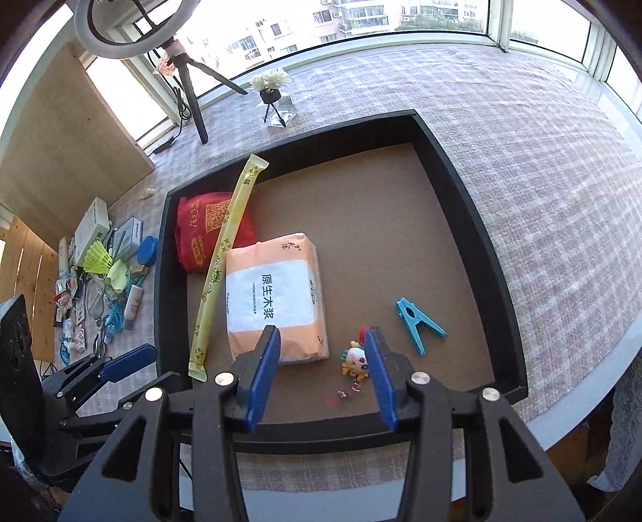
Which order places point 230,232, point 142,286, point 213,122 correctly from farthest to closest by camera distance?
1. point 213,122
2. point 142,286
3. point 230,232

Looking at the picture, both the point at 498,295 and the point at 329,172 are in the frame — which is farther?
the point at 329,172

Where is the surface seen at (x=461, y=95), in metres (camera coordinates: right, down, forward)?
(0.237, -0.292, 0.293)

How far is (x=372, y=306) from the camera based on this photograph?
0.745 feet

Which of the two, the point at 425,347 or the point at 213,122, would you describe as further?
the point at 213,122

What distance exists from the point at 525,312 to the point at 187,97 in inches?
22.91

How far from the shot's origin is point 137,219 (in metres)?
0.37

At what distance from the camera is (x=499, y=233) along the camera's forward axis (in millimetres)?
218

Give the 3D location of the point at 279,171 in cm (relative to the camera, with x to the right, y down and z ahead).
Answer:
(-5.4, -12.2, 29.5)

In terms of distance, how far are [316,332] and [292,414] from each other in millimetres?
99

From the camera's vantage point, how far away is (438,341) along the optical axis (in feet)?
0.66

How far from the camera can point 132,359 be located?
152 millimetres

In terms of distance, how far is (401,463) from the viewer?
0.17m

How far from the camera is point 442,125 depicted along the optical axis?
0.28 m

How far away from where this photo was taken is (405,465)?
0.17 meters

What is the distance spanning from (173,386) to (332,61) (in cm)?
59.9

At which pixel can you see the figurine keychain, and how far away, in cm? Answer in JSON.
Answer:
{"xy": [355, 360], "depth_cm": 19.7}

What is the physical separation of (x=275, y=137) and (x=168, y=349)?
32.8 cm
